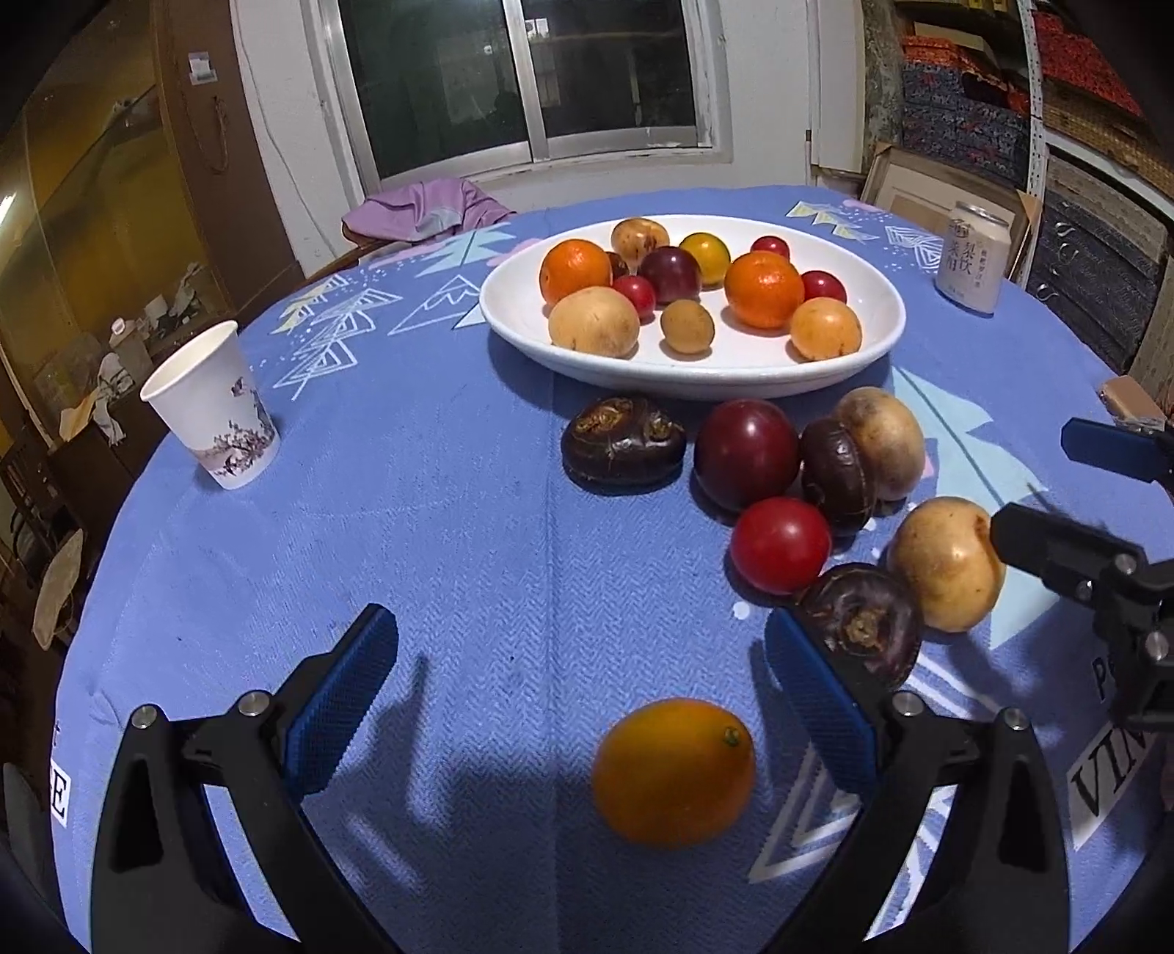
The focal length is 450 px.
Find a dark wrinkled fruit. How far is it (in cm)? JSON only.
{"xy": [624, 445], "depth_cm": 16.2}
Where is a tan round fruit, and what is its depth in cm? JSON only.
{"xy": [945, 563], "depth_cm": 9.8}
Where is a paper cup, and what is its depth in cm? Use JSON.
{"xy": [213, 415], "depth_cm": 18.2}
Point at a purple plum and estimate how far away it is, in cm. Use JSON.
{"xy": [747, 453], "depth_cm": 13.9}
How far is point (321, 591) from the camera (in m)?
0.16
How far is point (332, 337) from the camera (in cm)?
33.4
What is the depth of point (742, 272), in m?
0.21
